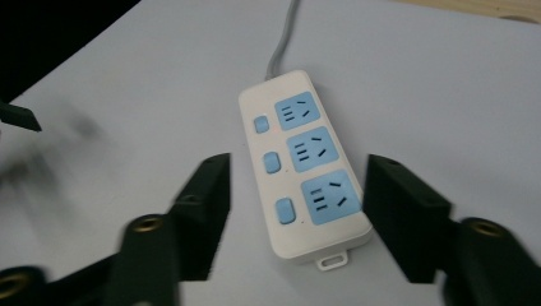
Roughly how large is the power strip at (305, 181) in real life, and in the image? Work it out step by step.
Real span ≈ 17.2 cm
Endpoints: (276, 77), (330, 267)
Span in the image = √((330 - 276)² + (267 - 77)²) = 198 px
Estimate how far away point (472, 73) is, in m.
0.240
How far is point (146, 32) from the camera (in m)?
0.450
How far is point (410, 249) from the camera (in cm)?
7.5
